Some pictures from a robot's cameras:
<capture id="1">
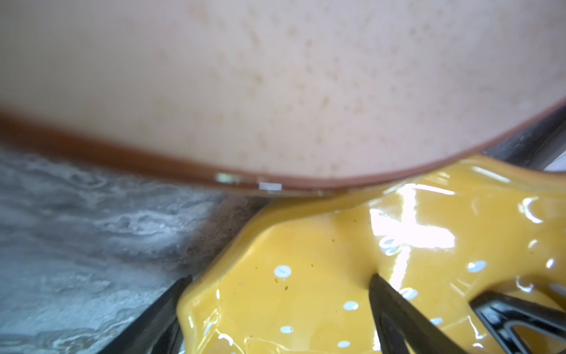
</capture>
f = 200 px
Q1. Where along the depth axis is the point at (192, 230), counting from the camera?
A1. 7.9 centimetres

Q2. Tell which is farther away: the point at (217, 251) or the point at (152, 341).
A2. The point at (217, 251)

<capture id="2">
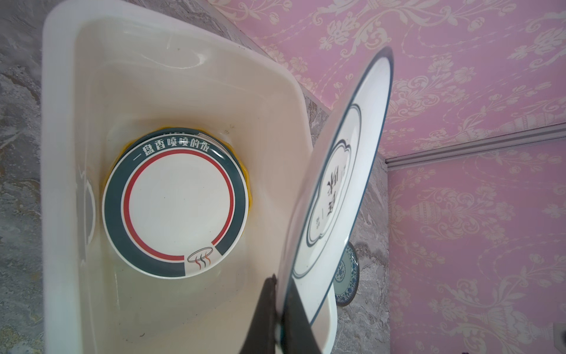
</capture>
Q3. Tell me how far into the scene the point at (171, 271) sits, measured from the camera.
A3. 24.6 centimetres

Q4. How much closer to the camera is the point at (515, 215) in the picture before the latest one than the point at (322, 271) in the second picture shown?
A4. 6.8 centimetres

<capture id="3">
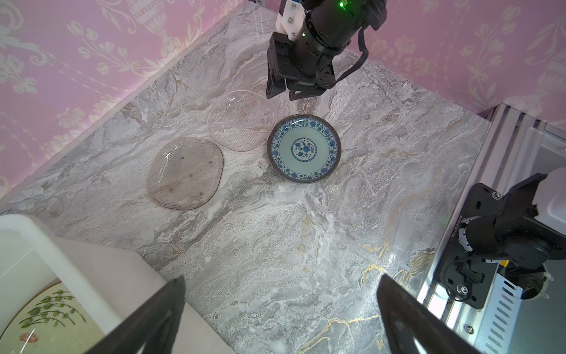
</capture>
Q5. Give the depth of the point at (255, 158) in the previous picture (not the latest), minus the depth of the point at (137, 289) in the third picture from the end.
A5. 23.9 centimetres

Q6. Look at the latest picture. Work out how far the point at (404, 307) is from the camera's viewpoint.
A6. 7.4 centimetres

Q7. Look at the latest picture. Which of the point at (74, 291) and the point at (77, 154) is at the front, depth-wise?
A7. The point at (74, 291)

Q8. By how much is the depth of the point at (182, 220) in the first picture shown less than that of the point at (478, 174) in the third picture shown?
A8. 31.9 centimetres

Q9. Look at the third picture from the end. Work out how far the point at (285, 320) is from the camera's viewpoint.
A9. 10.5 centimetres

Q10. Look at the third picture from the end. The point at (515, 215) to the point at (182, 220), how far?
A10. 15.3 centimetres

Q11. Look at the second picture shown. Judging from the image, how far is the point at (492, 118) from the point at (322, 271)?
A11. 74.1 centimetres

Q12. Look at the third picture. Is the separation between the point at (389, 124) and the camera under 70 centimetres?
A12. Yes

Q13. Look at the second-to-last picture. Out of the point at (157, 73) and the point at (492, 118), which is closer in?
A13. The point at (157, 73)

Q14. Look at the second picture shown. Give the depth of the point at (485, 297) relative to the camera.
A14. 56.3 centimetres

